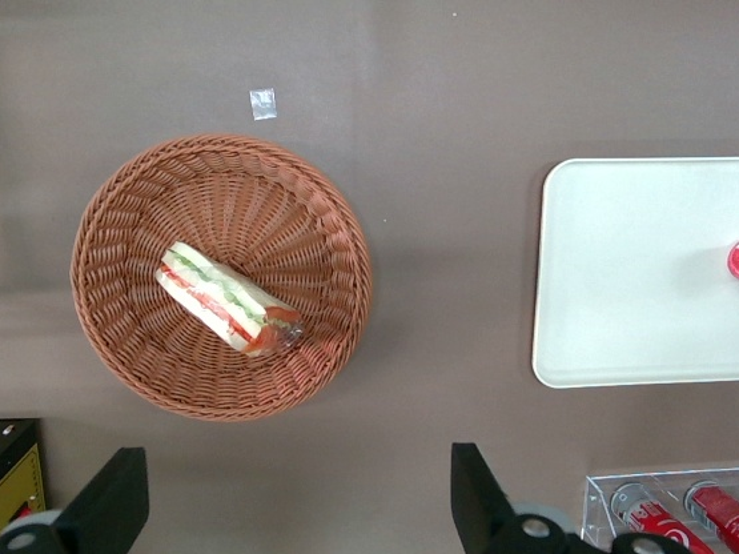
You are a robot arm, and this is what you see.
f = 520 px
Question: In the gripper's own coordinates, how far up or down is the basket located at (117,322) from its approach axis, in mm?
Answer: down: 73

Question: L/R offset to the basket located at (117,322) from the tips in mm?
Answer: left: 214

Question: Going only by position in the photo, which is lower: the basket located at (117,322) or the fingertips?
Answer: the fingertips

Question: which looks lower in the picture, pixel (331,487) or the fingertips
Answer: pixel (331,487)

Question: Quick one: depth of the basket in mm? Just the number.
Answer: 542

